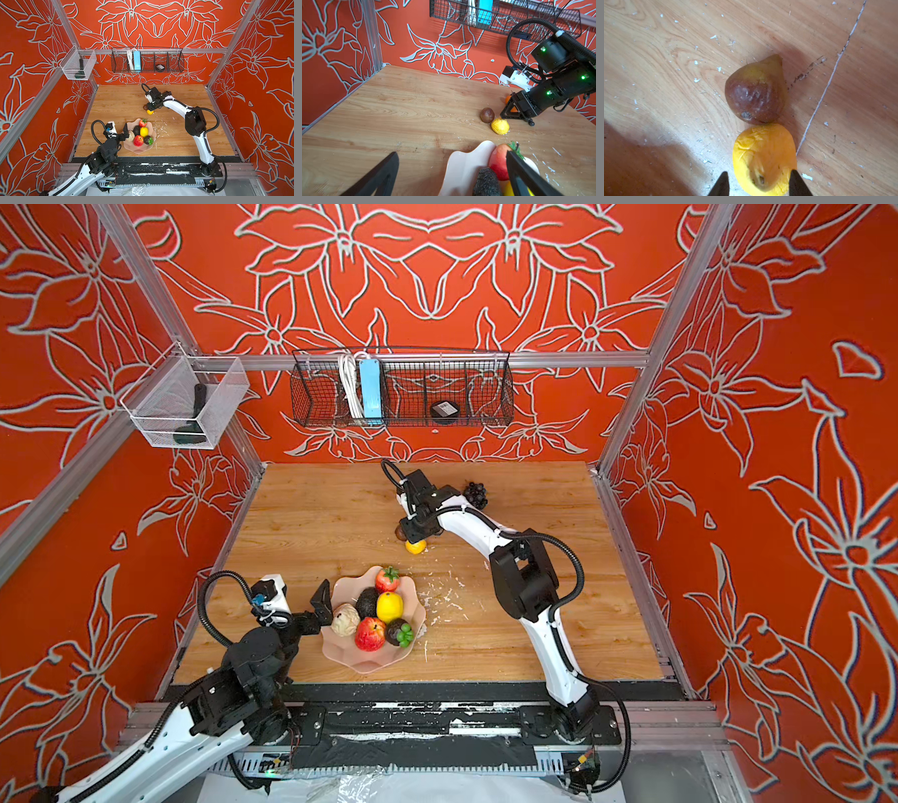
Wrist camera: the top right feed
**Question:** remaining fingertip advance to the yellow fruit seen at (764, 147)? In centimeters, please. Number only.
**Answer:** 2.7

